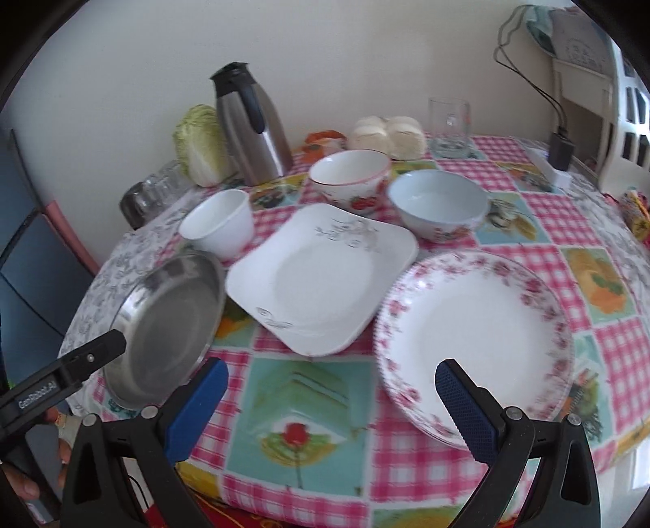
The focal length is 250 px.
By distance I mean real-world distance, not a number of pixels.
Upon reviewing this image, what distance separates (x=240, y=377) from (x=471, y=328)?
220 mm

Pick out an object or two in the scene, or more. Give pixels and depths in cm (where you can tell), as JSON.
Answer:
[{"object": "strawberry-patterned bowl", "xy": [349, 175], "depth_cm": 35.8}, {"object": "cabbage", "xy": [201, 146], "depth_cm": 44.9}, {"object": "round steel plate", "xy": [167, 325], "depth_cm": 28.9}, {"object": "checked tablecloth", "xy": [309, 390], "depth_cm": 20.0}, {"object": "plain white bowl", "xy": [219, 223]}, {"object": "steel thermos", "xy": [252, 126], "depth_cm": 36.0}]

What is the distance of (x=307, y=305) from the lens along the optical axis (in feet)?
0.827

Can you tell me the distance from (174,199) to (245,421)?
61.4 cm

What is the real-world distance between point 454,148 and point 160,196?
2.336 ft

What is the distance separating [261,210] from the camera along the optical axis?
408 mm

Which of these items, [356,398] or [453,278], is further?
[453,278]

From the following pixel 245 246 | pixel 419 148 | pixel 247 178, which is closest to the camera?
pixel 245 246

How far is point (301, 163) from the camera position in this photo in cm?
51.4

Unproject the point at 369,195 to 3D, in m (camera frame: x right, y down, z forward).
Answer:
(0.050, -0.115, 0.298)

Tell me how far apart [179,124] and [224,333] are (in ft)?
1.676

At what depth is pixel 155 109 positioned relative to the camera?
1.575 ft

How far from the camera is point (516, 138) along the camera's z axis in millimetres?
434

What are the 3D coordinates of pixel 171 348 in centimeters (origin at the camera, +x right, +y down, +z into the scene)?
(-19.9, 7.8, 26.1)

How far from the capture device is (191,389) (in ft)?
0.246

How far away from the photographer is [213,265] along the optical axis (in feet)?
0.947

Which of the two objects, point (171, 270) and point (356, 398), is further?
point (171, 270)

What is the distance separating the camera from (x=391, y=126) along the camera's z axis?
38.4 centimetres
